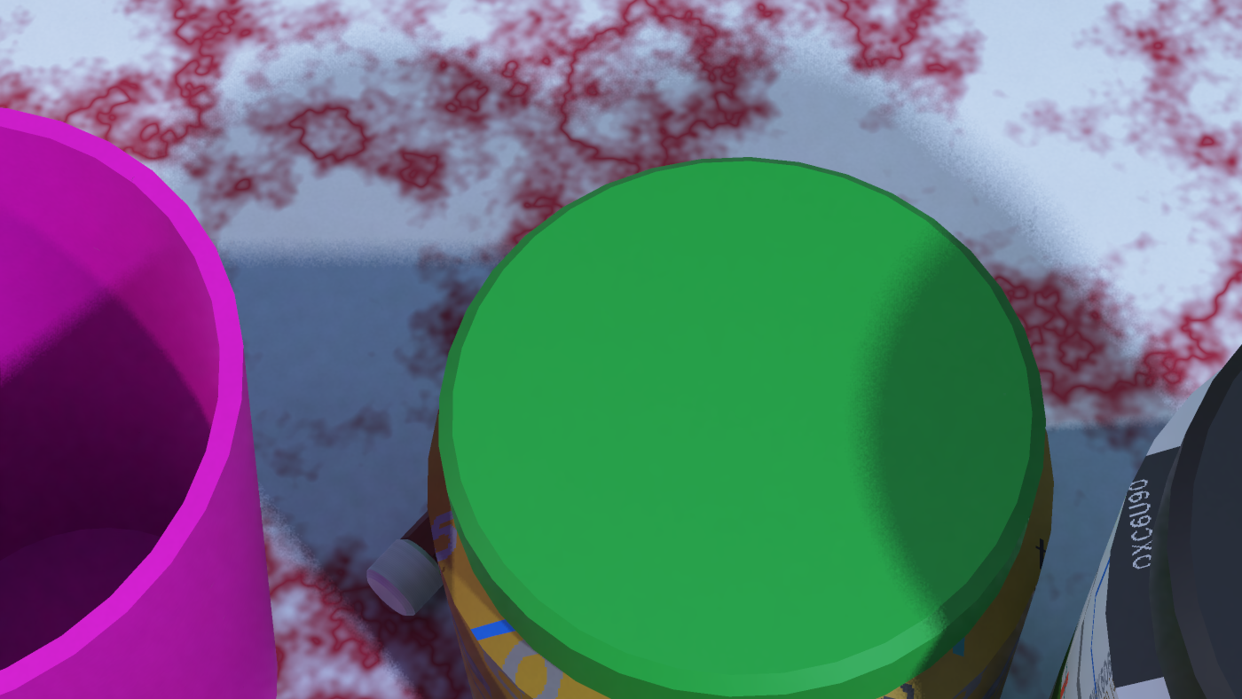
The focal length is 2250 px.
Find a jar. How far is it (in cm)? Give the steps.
Location: (740, 450)
Opposite edges: (435, 428), (1045, 428)
Apparent size = 1045 − 435 = 610 px
Actual size ≈ 7.8 cm
Distance from the camera = focal length × actual size / apparent size = 2250 × 7.8 / 610 = 28.8 cm
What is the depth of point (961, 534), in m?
0.28
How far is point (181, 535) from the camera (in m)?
0.27
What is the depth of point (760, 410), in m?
0.29
